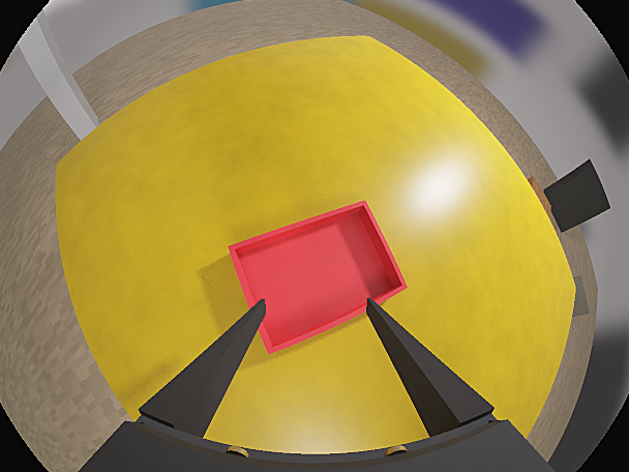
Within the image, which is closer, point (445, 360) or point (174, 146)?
point (445, 360)

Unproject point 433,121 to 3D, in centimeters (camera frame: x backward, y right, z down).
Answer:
(-38.4, 25.9, -24.8)

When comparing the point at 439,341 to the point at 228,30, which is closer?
the point at 439,341

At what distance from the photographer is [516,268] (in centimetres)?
30.1

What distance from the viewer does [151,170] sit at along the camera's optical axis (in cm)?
24.2

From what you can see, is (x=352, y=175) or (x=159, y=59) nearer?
(x=352, y=175)

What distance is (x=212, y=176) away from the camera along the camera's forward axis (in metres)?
0.254

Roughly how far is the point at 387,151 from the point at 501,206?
28.8 centimetres

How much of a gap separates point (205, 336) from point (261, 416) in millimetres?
106

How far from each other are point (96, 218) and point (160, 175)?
12.3 cm

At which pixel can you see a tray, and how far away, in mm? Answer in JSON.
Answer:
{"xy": [316, 273], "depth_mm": 234}

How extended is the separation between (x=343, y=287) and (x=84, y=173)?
0.459m

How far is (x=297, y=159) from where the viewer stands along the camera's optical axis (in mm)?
282

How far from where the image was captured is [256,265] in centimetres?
22.6

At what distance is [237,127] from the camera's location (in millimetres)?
286

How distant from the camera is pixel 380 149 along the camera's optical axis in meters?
0.316

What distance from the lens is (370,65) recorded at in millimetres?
425

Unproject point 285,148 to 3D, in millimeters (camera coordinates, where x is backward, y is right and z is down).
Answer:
(-285, -41, -121)
